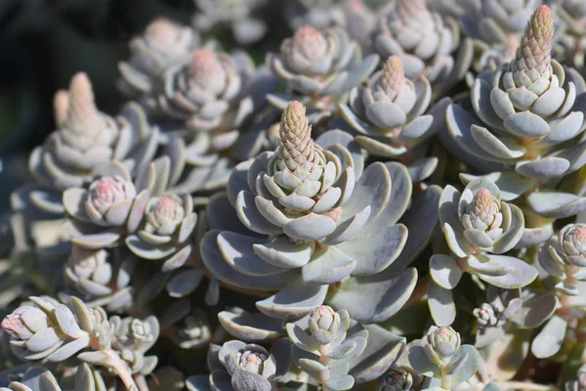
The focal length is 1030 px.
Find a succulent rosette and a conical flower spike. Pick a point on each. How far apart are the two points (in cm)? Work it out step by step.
Succulent rosette: at (316, 225), depth ≈ 27.5 cm
Conical flower spike: at (534, 48), depth ≈ 28.1 cm
Gap across the image ≈ 7.6 cm
Depth gap = 28.1 − 27.5 = 0.6 cm
Total distance = √(gap across the image² + depth gap²) = √(7.6² + 0.6²) = 7.6 cm
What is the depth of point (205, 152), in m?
0.36
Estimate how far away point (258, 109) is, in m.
0.36
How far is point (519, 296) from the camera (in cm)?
29.3
